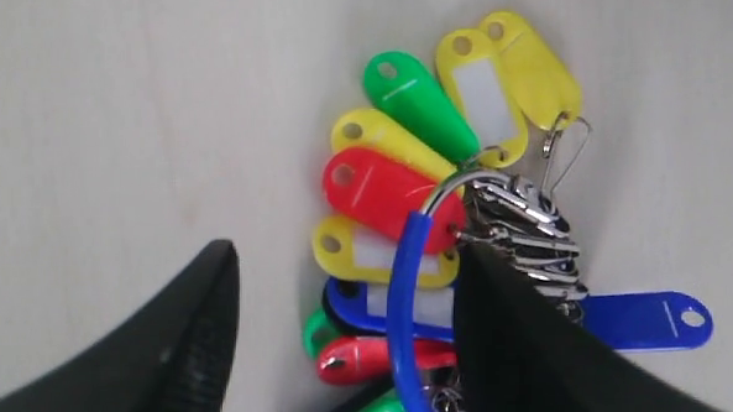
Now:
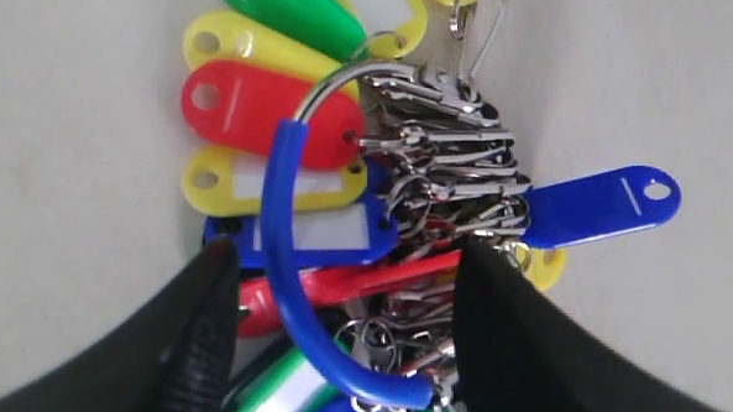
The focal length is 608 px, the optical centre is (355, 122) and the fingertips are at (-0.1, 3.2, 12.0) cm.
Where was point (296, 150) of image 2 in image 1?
[422, 240]
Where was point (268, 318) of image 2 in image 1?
[358, 371]
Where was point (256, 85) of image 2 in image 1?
[384, 173]
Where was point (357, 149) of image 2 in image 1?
[455, 240]
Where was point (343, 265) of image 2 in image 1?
[433, 339]
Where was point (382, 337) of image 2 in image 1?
[446, 405]
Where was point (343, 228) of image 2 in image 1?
[436, 307]
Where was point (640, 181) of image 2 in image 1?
[679, 306]
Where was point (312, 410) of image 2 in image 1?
out of view
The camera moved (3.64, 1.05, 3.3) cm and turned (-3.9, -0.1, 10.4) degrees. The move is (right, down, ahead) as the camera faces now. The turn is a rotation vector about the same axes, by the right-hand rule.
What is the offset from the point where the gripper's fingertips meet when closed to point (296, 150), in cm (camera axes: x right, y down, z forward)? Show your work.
Same point in image 1: (422, 240)
Lens distortion: small
Without the rotation = (422, 240) rotated by (3.9, 0.1, -10.4) degrees = (439, 184)
Disparity in x = 439 − 296 = 143 px
Pixels from centre = 439 − 355 = 84 px
Depth = (focal length × move right − pixels from centre × move ahead) / disparity = (608 × 3.64 − 84 × 3.3) / 143 = (2213.12 − 277.2) / 143 = 1935.92 / 143 = 13.5 cm
Right of the camera = (x − centre x) × depth / focal length = (296 − 355) × 13.5 / 608 = -1.3 cm
Down from the camera = (y − centre y) × depth / focal length = (150 − 122) × 13.5 / 608 = 0.6 cm
From the fingertips = (right, down, depth) − fingertips = (-1.3, 0.6, 13.5) − (-0.1, 3.2, 12.0) = (-1.2, -2.6, 1.5) cm
Between the fingers? no
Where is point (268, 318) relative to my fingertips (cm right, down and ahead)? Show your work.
Same point in image 1: (358, 371)
Lens distortion: small
Without the rotation = (358, 371) rotated by (3.9, 0.1, -10.4) degrees = (399, 320)
Disparity in x = 399 − 268 = 131 px
Pixels from centre = 399 − 355 = 44 px
Depth = (focal length × move right − pixels from centre × move ahead) / disparity = (608 × 3.64 − 44 × 3.3) / 131 = (2213.12 − 145.2) / 131 = 2067.92 / 131 = 15.8 cm
Right of the camera = (x − centre x) × depth / focal length = (268 − 355) × 15.8 / 608 = -2.3 cm
Down from the camera = (y − centre y) × depth / focal length = (318 − 122) × 15.8 / 608 = 5.1 cm
From the fingertips = (right, down, depth) − fingertips = (-2.3, 5.1, 15.8) − (-0.1, 3.2, 12.0) = (-2.2, 1.9, 3.8) cm
Between the fingers? no
